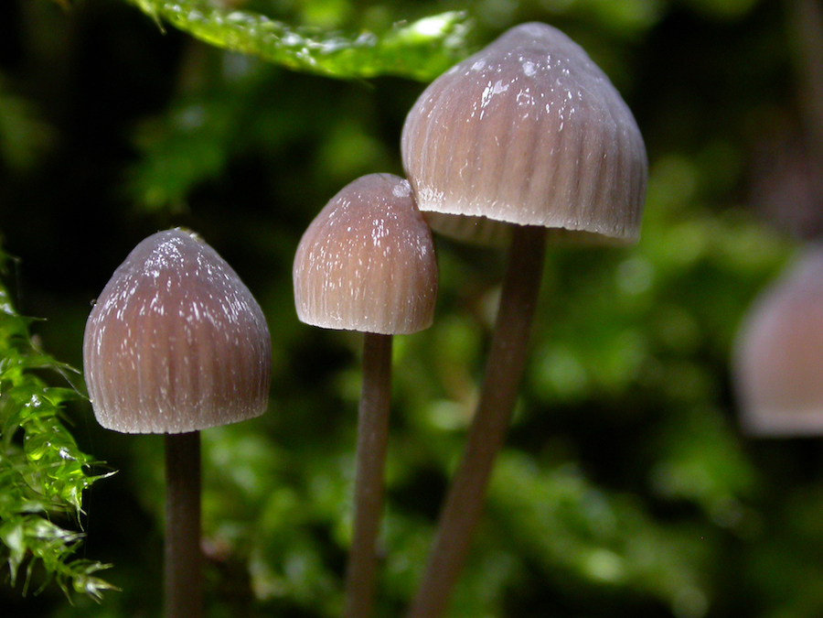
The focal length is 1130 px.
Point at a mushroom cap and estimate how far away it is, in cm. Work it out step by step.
Position in the image: (526, 144)
Edges: (403, 125), (646, 162)
Span in pixels = sqrt((646 - 403)**2 + (162 - 125)**2) = 246 px
True span ~ 1.3 cm
Distance from the camera = focal length * true span / span in pixels = 1130 * 1.3 / 246 = 6.0 cm
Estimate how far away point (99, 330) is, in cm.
5.7
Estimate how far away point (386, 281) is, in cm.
6.0
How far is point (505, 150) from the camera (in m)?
0.06
